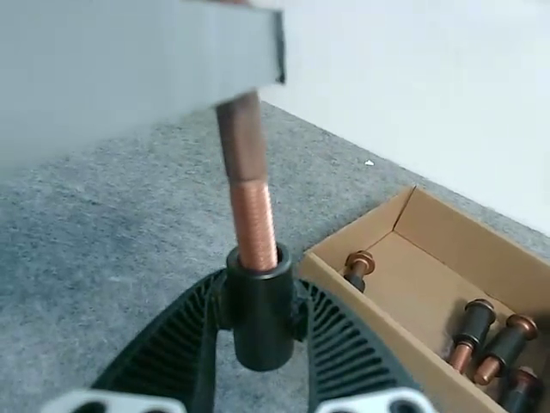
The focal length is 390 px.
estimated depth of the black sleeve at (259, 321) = 10.8cm
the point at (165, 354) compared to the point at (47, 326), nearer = the point at (165, 354)
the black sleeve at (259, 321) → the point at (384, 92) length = 40.5cm
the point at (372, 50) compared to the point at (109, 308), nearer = the point at (109, 308)
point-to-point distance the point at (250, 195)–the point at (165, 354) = 4.1cm
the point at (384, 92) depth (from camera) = 45.6cm
